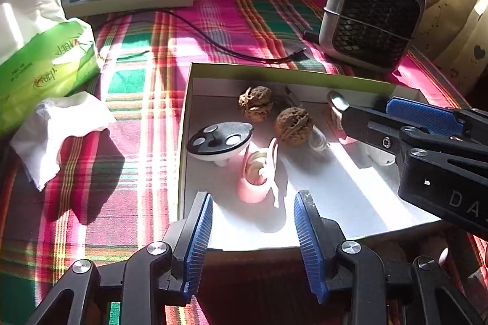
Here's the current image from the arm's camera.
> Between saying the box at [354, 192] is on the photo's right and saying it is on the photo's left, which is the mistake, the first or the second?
The second
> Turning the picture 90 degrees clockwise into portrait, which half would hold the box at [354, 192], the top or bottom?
Bottom
